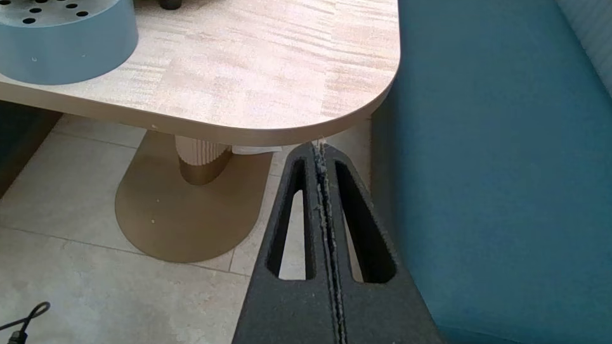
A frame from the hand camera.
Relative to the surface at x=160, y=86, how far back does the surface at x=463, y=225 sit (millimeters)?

351

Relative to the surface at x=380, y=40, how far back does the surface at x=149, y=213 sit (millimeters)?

665

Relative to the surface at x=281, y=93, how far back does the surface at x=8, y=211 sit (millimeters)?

660

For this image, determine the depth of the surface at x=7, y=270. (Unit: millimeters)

891

